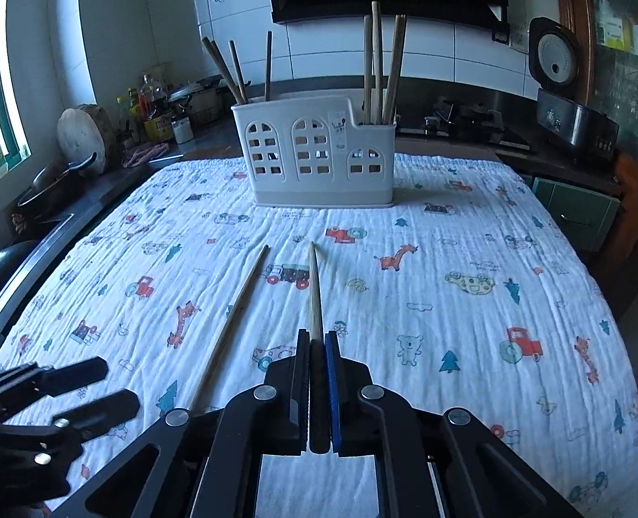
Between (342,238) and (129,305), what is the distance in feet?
0.82

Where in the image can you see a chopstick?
[314,286]

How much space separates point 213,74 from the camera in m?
1.01

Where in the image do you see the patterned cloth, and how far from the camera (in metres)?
(474, 323), 0.205 metres

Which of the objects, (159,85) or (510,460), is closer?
(510,460)

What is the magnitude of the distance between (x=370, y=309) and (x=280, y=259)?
0.11 meters

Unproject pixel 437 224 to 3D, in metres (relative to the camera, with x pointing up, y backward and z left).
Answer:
(0.043, -0.318, -0.142)

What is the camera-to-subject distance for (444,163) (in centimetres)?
46.0

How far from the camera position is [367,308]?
0.23 m

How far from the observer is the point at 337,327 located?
0.22 meters

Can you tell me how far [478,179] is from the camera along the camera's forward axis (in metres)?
0.41

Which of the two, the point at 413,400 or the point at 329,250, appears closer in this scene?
the point at 413,400

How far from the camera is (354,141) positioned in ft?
0.99

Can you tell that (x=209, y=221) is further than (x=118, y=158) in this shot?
No

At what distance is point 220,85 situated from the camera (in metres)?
0.94

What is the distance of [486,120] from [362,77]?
0.51m

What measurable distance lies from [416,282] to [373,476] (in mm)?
168

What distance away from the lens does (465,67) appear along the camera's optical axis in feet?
2.70

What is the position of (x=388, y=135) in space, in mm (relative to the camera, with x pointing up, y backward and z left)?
(142, -295, -80)

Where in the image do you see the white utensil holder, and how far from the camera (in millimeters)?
[320,154], 320 millimeters
